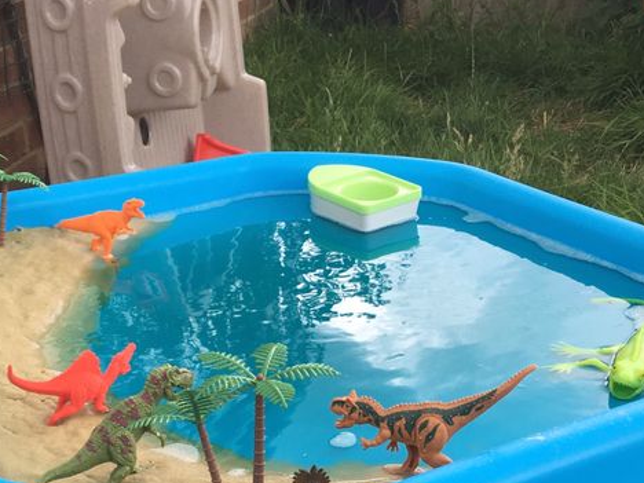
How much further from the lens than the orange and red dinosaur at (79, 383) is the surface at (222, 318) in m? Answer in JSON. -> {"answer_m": 0.27}
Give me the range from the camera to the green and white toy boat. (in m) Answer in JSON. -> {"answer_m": 2.15}
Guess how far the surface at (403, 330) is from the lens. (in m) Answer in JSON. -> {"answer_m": 1.84}
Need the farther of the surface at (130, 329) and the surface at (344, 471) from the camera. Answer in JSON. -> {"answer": "surface at (130, 329)"}
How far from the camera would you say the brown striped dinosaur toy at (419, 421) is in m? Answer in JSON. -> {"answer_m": 1.47}
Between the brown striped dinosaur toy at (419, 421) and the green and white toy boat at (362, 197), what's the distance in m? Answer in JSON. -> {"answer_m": 0.72}
